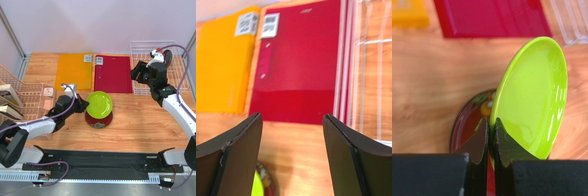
In this photo, of the dark red floral plate at (x=468, y=120) and the lime green plate at (x=537, y=89), the more distant one is the dark red floral plate.
Seen from the camera, the surface at (x=474, y=126) lies at a depth of 22.4 centimetres.
From the camera's viewpoint, the farther of the surface at (x=489, y=76) and the surface at (x=567, y=42) is the surface at (x=567, y=42).
